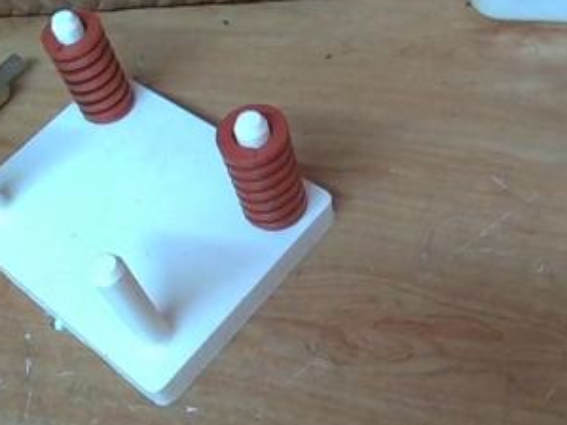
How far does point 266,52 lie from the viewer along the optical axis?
423 mm

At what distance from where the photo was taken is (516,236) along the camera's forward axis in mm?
329

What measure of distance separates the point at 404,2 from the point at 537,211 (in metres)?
0.16

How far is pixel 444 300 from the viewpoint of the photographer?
31.7cm

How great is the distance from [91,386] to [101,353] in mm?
18

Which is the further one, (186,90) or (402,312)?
(186,90)

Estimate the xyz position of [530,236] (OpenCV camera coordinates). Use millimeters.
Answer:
(110, 11, 327)

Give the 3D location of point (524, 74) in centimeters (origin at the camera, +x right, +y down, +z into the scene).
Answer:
(12.4, -7.0, 38.1)

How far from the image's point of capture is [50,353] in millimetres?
336

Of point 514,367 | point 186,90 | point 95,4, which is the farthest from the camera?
point 95,4

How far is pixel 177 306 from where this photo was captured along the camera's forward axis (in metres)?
0.32

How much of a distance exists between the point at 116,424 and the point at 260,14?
0.824 feet

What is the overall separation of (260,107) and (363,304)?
9.6 cm

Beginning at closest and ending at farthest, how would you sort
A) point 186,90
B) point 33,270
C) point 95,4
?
point 33,270
point 186,90
point 95,4

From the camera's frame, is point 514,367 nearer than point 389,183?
Yes

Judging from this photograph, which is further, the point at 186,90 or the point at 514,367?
the point at 186,90

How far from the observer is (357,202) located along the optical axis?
354 mm

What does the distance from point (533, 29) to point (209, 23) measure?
7.27 inches

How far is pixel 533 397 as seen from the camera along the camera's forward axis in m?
0.29

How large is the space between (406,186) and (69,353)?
0.18 meters

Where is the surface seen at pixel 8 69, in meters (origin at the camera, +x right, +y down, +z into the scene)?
(-0.160, -0.083, 0.434)

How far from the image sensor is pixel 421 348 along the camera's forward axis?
12.04 inches

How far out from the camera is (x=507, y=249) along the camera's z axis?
325 mm
